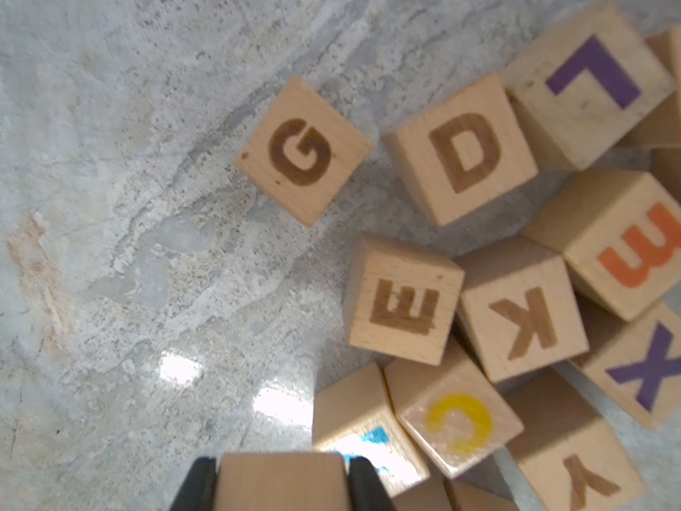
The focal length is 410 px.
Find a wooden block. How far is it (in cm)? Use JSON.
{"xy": [305, 150], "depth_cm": 11.9}
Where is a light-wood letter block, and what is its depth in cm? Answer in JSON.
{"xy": [589, 79], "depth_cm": 10.7}
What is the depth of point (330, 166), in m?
0.12
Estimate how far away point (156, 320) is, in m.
0.17
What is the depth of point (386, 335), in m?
0.13
